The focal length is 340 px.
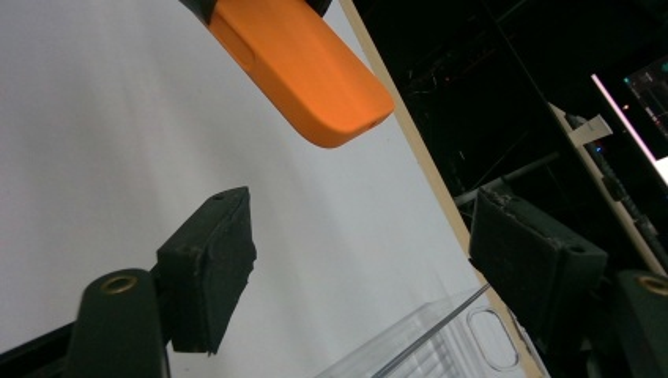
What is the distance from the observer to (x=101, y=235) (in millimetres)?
183

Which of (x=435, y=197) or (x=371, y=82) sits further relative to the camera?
(x=435, y=197)

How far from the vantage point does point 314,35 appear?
6.22 inches

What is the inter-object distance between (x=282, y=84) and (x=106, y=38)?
0.20 m

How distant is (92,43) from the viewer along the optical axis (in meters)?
0.23

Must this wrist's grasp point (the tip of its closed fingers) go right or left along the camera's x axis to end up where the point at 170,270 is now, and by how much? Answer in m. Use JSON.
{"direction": "left", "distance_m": 0.039}

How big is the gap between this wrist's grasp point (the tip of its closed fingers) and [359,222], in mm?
223

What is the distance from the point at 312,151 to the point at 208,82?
0.11 metres

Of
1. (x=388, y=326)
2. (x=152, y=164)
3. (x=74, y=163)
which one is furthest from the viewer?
(x=388, y=326)

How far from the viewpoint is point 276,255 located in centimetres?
25.1

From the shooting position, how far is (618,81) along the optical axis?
1299 mm

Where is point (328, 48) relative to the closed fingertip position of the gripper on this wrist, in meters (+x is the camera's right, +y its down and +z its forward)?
(-0.011, -0.072, 0.046)

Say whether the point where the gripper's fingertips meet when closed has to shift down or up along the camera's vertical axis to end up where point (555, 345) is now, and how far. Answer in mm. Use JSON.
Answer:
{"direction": "down", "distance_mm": 27}

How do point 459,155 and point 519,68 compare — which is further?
point 459,155

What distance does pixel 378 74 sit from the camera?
57.0 cm

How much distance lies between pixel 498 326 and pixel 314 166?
299 mm

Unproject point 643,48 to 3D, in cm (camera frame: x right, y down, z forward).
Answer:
(114.1, -51.6, 125.3)

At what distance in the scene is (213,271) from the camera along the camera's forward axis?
70 millimetres

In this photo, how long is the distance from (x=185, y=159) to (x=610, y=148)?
166.6cm

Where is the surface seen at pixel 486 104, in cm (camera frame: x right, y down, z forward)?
(82.1, -44.9, 183.3)

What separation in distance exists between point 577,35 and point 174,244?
1.94 metres

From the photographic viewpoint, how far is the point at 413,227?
391 mm

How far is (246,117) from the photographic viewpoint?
0.30 m

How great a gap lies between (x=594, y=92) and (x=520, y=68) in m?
0.61

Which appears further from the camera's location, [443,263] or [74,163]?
[443,263]

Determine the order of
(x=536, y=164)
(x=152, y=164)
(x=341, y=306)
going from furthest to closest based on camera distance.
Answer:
(x=536, y=164)
(x=341, y=306)
(x=152, y=164)

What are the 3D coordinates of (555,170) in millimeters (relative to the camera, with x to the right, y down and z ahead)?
(999, -78, 1531)
